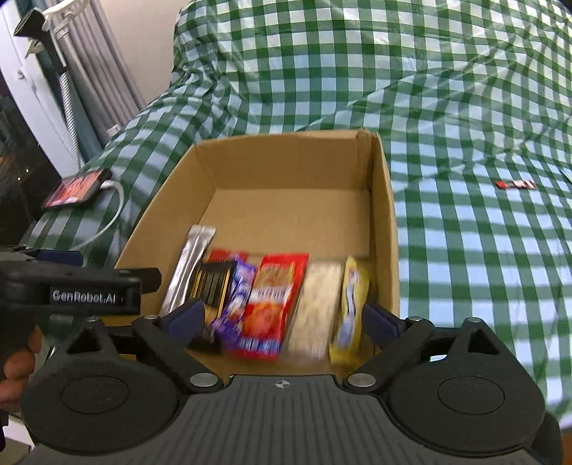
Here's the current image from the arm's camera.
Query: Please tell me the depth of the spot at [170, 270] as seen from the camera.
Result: 0.343m
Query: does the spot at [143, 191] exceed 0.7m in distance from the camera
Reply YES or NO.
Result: NO
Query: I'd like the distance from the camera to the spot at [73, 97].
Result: 0.523m
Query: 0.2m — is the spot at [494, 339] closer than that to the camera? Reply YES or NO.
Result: YES
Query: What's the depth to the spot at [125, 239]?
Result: 0.345m
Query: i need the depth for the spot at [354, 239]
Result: 0.339m
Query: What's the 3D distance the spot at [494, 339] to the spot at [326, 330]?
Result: 0.190m
